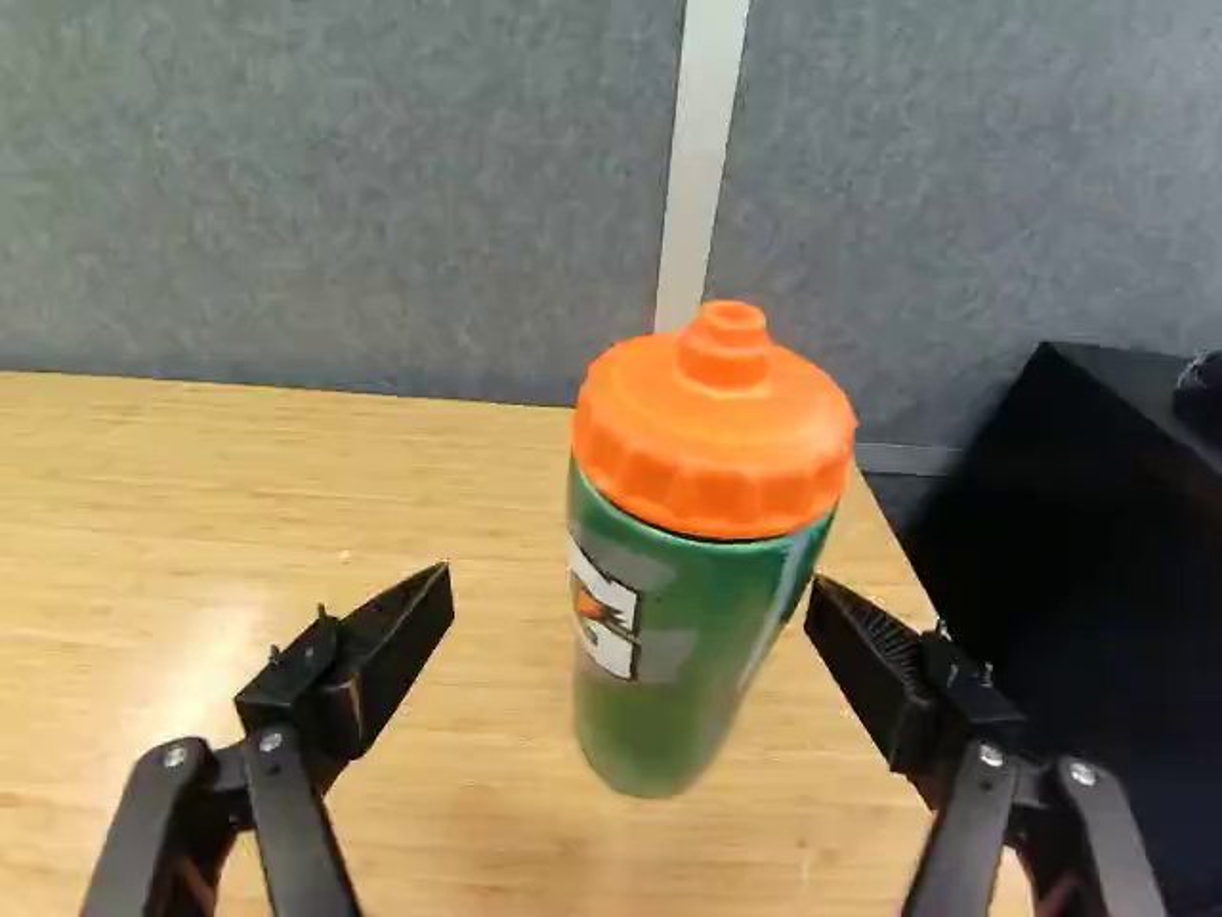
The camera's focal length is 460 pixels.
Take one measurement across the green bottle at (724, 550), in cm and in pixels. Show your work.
Actual span ≈ 6.6 cm
Opposite edges: (569, 550), (820, 550)
Apparent span = 820 - 569 = 251 px
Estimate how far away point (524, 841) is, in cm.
20.9
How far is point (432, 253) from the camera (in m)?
0.407
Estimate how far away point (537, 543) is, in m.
0.339
